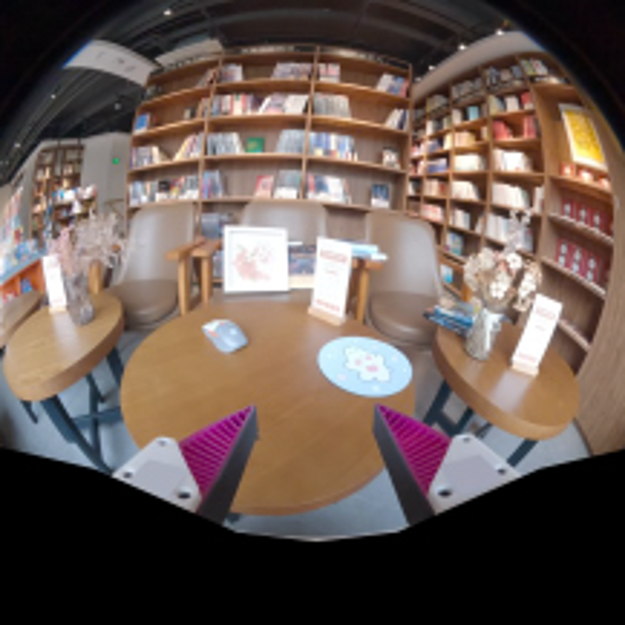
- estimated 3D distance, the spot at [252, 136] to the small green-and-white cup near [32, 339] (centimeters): Not in this picture
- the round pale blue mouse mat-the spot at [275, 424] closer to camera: spot at [275, 424]
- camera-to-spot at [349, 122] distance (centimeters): 159.3
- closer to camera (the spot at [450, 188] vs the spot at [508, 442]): spot at [508, 442]
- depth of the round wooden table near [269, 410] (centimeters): 38.1
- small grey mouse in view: True
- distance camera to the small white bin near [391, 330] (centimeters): Not in the image
